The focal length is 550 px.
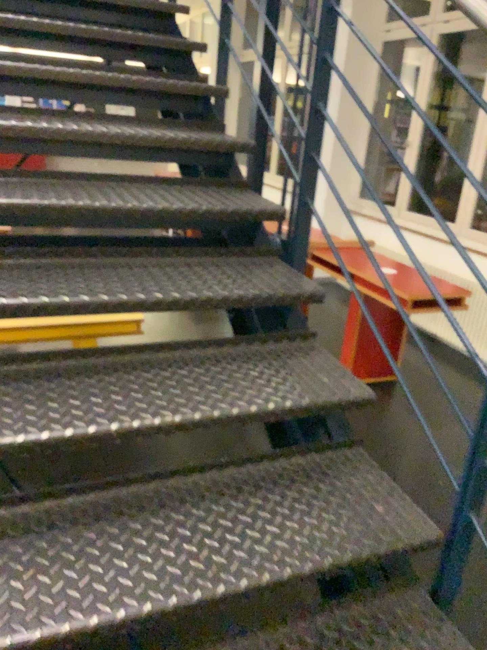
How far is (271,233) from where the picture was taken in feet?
6.18

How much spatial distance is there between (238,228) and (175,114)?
61cm

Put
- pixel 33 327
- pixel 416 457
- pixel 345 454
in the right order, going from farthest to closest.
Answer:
1. pixel 33 327
2. pixel 416 457
3. pixel 345 454

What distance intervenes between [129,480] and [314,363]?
0.58 metres

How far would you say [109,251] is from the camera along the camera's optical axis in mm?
1645

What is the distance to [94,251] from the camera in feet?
5.36

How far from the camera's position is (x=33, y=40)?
2.12 meters

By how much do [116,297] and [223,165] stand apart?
2.55 feet

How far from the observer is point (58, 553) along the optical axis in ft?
3.25

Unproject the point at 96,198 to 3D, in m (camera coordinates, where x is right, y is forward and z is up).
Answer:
(-0.44, 1.65, 0.36)

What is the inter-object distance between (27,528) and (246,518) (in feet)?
1.40

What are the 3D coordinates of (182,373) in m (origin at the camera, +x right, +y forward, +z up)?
(-0.15, 1.33, -0.13)

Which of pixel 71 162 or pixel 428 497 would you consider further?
pixel 428 497

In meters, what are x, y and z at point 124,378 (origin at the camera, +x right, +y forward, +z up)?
(-0.28, 1.28, -0.14)

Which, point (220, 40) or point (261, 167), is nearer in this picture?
point (261, 167)

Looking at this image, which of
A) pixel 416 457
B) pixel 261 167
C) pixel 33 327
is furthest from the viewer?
pixel 33 327

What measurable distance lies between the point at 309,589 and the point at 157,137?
142cm

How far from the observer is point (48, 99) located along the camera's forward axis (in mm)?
1957

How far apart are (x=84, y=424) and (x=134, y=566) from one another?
0.92ft

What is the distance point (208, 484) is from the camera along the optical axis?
122 cm

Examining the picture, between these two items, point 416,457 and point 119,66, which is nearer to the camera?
point 119,66

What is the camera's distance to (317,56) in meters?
1.65

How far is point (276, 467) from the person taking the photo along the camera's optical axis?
1315 mm
